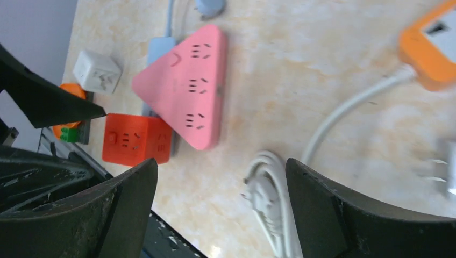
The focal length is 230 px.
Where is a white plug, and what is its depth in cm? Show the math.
Position in the image: (97, 72)
Opposite edges: (91, 91), (102, 55)
Apparent span = sqrt((102 - 91)**2 + (91 - 55)**2) = 38 px
Real span ~ 7.0 cm
Distance = focal length * real span / apparent span = 230 * 7.0 / 38 = 42.4 cm
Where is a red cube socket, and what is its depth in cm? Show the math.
Position in the image: (138, 134)
Opposite edges: (104, 137), (170, 144)
Apparent span = sqrt((170 - 104)**2 + (144 - 137)**2) = 66 px
Real span ~ 7.8 cm
Distance = focal length * real span / apparent span = 230 * 7.8 / 66 = 27.2 cm
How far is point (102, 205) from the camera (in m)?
0.08
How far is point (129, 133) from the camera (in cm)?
26.6
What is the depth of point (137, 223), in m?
0.11
